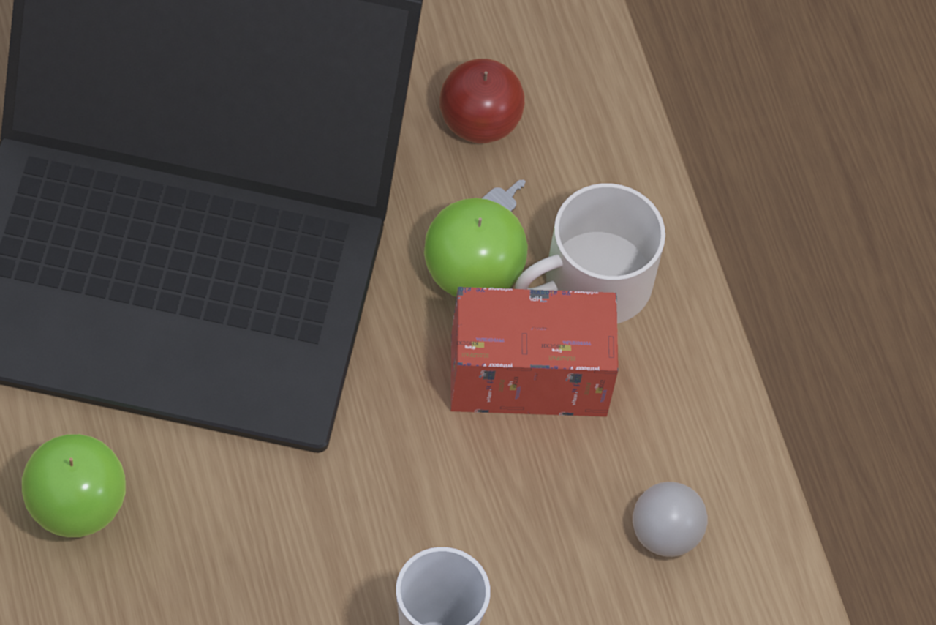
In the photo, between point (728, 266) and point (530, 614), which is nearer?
point (530, 614)

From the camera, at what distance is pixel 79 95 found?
2.419 metres

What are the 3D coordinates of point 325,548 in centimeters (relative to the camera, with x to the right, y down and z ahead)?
(-10.8, 17.9, 231.1)

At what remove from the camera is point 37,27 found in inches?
94.24

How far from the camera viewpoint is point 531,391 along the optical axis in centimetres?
234.1

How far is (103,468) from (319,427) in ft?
0.594

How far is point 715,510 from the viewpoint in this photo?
2.349 m

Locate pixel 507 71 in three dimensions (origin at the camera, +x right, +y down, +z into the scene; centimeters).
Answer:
(3.2, -19.5, 245.9)

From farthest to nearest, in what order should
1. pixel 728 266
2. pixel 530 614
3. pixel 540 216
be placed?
pixel 728 266 → pixel 540 216 → pixel 530 614

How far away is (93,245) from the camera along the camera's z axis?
240.6 centimetres

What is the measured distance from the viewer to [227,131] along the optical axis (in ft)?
7.929

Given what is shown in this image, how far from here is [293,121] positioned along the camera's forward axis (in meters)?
2.404

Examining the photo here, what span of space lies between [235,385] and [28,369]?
16.0 cm

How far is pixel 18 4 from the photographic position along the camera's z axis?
7.830 feet

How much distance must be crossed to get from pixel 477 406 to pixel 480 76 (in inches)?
10.82

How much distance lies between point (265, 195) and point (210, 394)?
184 mm
